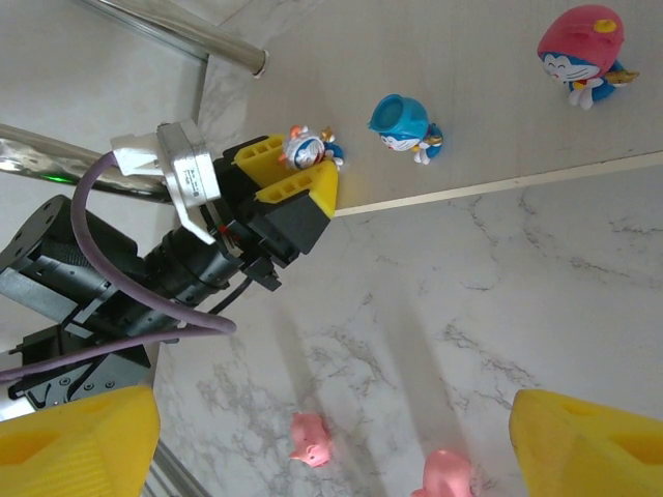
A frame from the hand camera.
**If the red figurine at pixel (582, 42) were shoved to the left across the picture, would it head toward the middle or the edge?**
the middle

**Of left or right, which half of the picture contains the red figurine at pixel (582, 42)?**
right

**Would the red figurine at pixel (582, 42) need a longer hook than the round silver leg at pixel (212, 38) to pull it in to the camera?**
no

**If the camera were focused on the red figurine at pixel (582, 42), would switching to the round silver leg at pixel (212, 38) mean focusing farther away?**
yes

